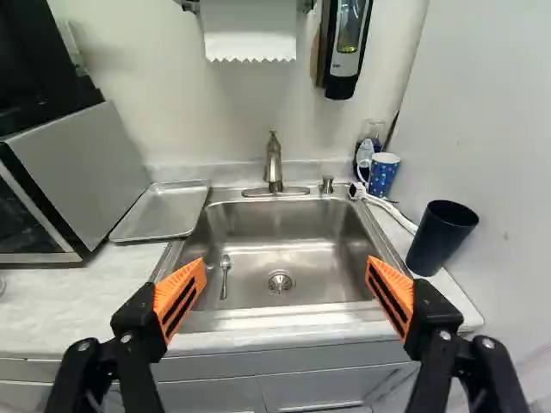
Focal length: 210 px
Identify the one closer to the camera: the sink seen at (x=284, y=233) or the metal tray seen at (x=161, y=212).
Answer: The metal tray, by the look of it.
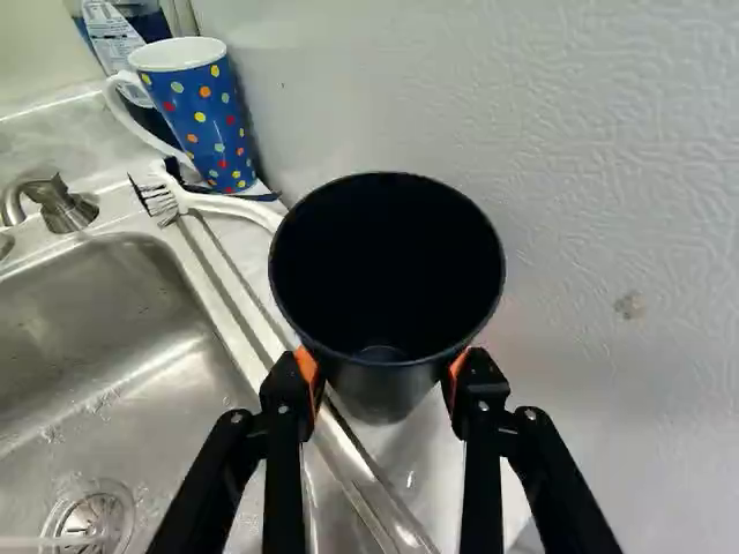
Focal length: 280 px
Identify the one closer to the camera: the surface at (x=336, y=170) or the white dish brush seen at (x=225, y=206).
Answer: The surface at (x=336, y=170), by the look of it.
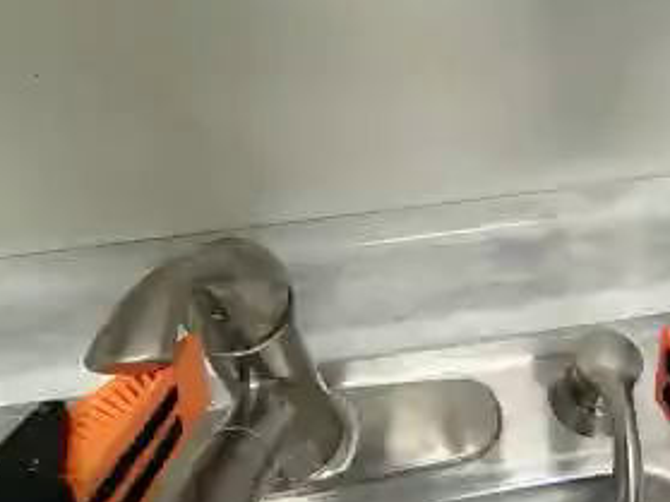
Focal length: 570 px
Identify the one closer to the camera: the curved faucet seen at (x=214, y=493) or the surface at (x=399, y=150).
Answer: The curved faucet seen at (x=214, y=493), by the look of it.
